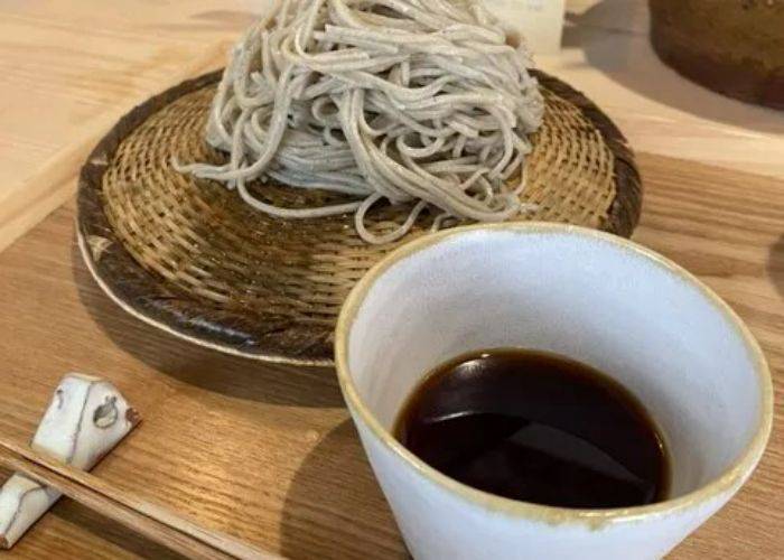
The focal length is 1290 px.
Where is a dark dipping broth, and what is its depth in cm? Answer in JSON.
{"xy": [535, 430], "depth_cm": 33.9}
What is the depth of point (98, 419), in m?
0.37
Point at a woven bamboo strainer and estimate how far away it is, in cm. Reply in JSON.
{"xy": [289, 261], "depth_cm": 40.1}
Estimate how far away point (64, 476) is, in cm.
34.8
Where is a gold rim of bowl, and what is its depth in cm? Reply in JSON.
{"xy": [530, 507], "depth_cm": 27.0}
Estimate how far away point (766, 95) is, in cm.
55.8
